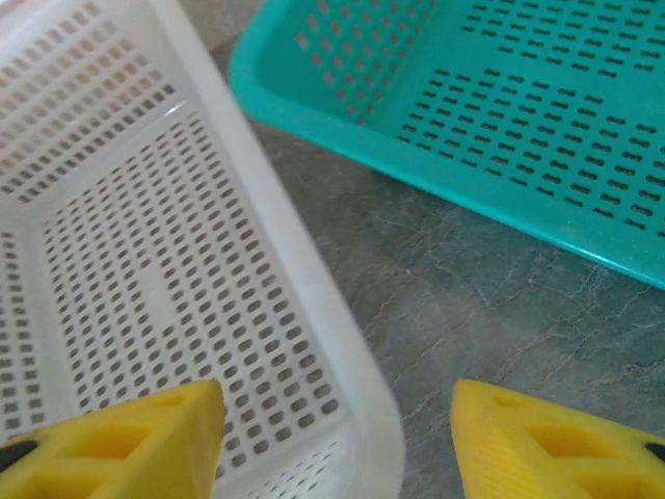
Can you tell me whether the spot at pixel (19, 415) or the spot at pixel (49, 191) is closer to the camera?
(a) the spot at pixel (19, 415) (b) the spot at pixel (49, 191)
a
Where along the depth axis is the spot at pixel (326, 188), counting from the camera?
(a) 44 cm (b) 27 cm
b
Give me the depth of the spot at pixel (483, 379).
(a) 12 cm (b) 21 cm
b
